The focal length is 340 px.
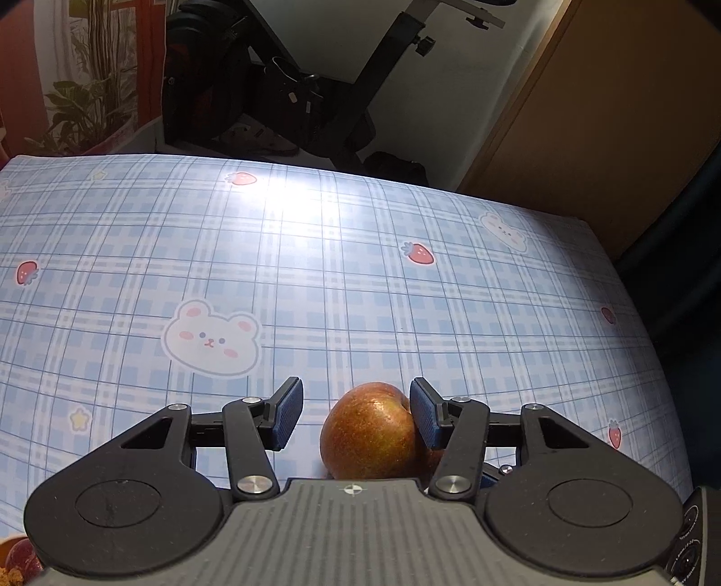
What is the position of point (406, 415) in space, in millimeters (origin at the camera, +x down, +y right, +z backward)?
(50, 24, -147)

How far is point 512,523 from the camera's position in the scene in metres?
0.045

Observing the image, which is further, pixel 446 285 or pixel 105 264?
pixel 446 285

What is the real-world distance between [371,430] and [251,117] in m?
1.041

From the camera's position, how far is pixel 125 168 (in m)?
0.266

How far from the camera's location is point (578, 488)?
4.9 centimetres

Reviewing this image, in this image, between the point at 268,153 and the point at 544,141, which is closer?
the point at 544,141

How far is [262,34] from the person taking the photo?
630 millimetres

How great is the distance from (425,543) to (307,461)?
0.490ft

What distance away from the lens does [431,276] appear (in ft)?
0.922

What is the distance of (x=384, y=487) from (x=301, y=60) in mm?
1193

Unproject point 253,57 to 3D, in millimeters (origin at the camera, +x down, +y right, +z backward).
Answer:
(-703, -282, -730)

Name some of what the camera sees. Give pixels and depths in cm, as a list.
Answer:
- wooden panel [608,126]: 32.4 cm
- red-brown apple [370,437]: 14.4 cm
- blue plaid tablecloth [315,252]: 26.3 cm

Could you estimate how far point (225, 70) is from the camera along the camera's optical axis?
2.360 feet

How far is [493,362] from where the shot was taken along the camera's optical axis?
0.249 metres

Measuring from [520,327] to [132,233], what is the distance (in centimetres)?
34.3

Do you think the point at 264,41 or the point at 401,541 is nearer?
the point at 401,541

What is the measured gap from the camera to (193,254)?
0.766ft
